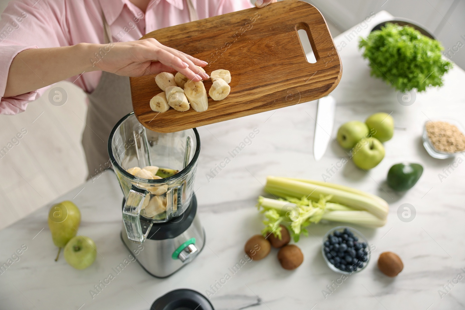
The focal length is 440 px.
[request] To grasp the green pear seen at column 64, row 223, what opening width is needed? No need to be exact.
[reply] Maybe 2 inches.
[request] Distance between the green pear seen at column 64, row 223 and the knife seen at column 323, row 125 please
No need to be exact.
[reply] I'd say 23 inches.
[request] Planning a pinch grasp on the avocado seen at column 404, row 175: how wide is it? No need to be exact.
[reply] About 2 inches, judging by the image.
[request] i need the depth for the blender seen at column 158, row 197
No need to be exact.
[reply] About 28 inches from the camera.
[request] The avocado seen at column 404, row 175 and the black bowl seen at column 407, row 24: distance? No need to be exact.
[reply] Estimated: 17 inches.
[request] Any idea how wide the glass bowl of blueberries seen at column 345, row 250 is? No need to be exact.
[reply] My estimate is 4 inches.
